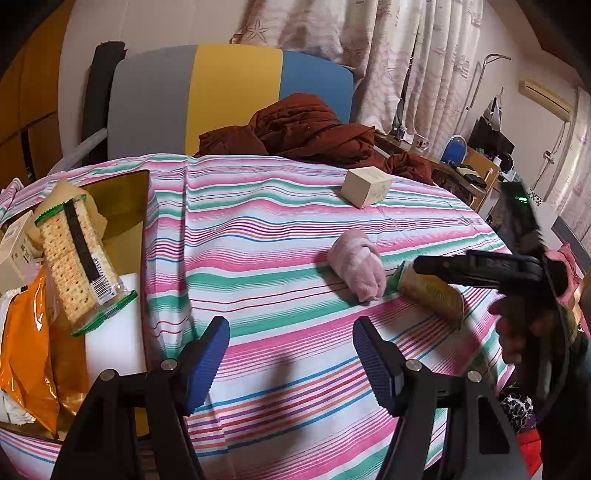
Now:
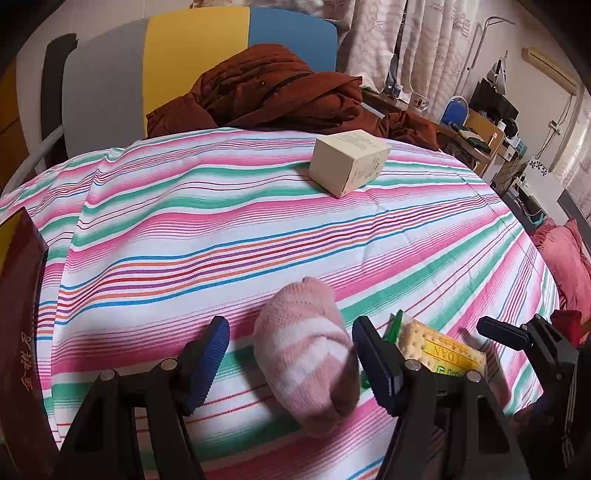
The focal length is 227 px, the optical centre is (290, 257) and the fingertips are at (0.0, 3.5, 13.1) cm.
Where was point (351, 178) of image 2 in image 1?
[368, 196]
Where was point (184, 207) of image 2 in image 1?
[271, 199]
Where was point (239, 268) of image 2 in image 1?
[311, 234]
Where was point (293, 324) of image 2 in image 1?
[355, 238]
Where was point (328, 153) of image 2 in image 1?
[354, 179]
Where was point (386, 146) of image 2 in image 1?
[390, 178]
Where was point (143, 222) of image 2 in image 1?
[246, 202]
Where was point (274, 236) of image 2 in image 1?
[326, 222]
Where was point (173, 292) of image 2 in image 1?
[275, 239]
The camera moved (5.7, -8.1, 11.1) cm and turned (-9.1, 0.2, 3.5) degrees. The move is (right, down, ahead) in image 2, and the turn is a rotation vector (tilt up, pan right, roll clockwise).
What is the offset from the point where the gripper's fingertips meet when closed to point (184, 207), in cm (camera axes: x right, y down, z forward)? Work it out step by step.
Same point in image 1: (271, 199)
Lens distortion: too large to triangulate
Depth: about 17.3 cm
Right of the camera: about -9.0 cm
Down from the camera: about -4.2 cm
From the fingertips = (right, down, depth) - fingertips = (-9.0, -4.2, 17.3) - (0.0, 3.5, 13.1) = (-9.0, -7.7, 4.2) cm
Between the fingers? no
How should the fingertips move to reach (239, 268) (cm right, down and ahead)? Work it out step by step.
Same point in image 1: (311, 234)
Lens distortion: small
Corrected for the turn = (311, 234) rotated by (9.1, -0.2, -3.5) degrees = (308, 195)
Disparity in y = 195 - 268 = -73 px
Pixels from centre = 195 - 257 = -62 px
Depth = (focal length * move down - pixels from centre * move ahead) / disparity = (227 * (-8.1) - (-62) * 11.1) / (-73) = (-1838.7 - (-688.2)) / (-73) = -1150.5 / (-73) = 15.8 cm
Right of the camera = (x - centre x) * depth / focal length = (239 - 290) * 15.8 / 227 = -3.5 cm
Down from the camera = (y - centre y) * depth / focal length = (268 - 257) * 15.8 / 227 = 0.8 cm
From the fingertips = (right, down, depth) - fingertips = (-3.5, 0.8, 15.8) - (0.0, 3.5, 13.1) = (-3.5, -2.7, 2.7) cm
Between the fingers? no
